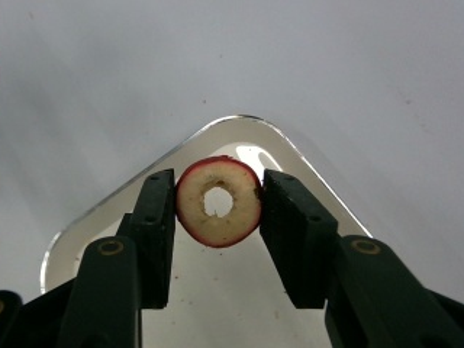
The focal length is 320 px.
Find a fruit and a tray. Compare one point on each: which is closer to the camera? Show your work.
Fruit: pixel (216, 171), depth ~ 8.6 cm
Tray: pixel (229, 309), depth ~ 15.8 cm
Compare the depths: 8.6 < 15.8
Closer: fruit
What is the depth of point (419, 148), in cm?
15.9
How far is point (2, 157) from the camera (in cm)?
21.9
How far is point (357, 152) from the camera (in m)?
0.165
